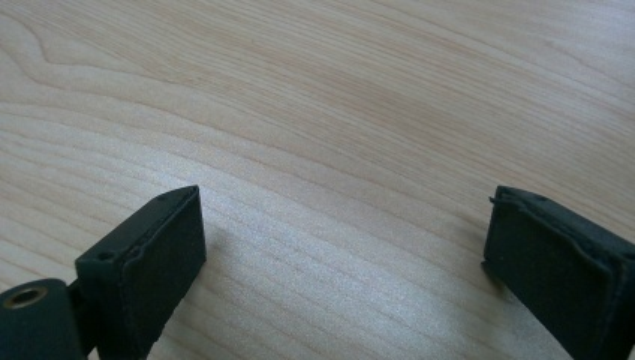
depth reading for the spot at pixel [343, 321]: 9.6 centimeters
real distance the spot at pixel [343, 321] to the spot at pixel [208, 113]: 9.0 centimeters
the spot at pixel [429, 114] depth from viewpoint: 12.7 centimeters
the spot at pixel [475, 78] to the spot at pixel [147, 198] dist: 13.5 centimeters
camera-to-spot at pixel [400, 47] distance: 14.3 centimeters
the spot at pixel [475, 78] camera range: 13.5 centimeters
